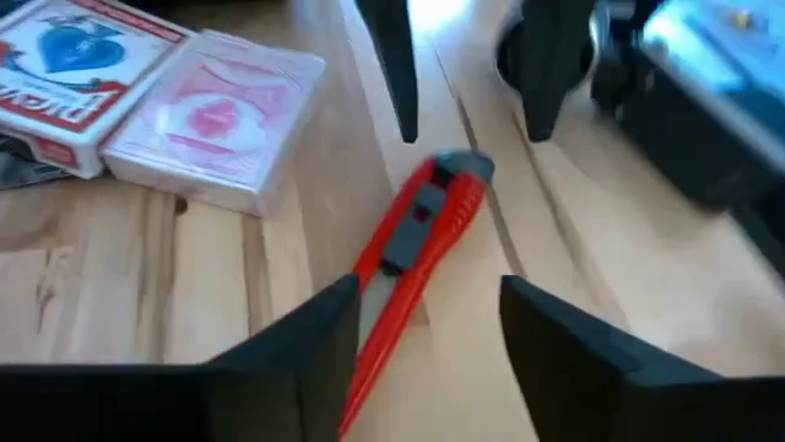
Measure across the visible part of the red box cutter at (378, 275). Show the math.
Physical size ≈ 3.0 cm
Endpoints: (357, 263), (418, 299)
Size in the image = √((418 − 357)² + (299 − 263)²) = 71 px
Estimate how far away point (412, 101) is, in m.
0.137
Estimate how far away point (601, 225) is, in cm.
21.5
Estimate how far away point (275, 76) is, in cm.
21.2
